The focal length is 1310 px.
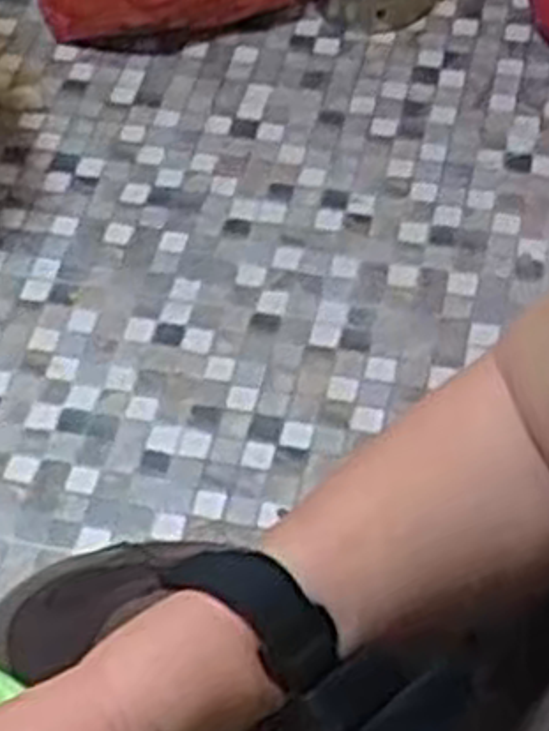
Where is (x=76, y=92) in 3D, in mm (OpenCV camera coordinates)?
(-217, -297, 1462)

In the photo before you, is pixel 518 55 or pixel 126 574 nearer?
pixel 126 574

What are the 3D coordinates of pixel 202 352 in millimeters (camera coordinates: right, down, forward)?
(-69, -12, 1248)

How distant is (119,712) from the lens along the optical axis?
0.37m

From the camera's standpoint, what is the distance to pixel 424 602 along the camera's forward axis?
43.0 cm

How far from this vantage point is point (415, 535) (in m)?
0.43

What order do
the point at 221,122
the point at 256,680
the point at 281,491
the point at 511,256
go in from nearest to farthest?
1. the point at 256,680
2. the point at 281,491
3. the point at 511,256
4. the point at 221,122

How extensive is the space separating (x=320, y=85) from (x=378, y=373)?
0.38m

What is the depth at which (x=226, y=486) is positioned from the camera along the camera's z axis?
1.15 meters

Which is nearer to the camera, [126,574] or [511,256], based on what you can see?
[126,574]

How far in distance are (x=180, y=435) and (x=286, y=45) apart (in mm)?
511

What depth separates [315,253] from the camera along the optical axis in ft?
4.29

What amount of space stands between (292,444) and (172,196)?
332mm

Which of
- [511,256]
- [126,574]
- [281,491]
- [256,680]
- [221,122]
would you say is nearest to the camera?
[256,680]

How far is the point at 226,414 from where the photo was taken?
1199 mm

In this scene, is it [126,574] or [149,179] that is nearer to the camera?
[126,574]

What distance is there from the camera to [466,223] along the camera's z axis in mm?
1314

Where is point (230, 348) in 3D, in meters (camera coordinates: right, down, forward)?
(-0.042, -0.015, 1.246)

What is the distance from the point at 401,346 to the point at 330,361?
0.221ft

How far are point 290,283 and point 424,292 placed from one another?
12.9 cm

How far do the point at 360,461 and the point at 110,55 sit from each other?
3.693 ft

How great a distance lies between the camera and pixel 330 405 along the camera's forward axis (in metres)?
1.20

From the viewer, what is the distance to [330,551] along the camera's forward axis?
42.5 cm
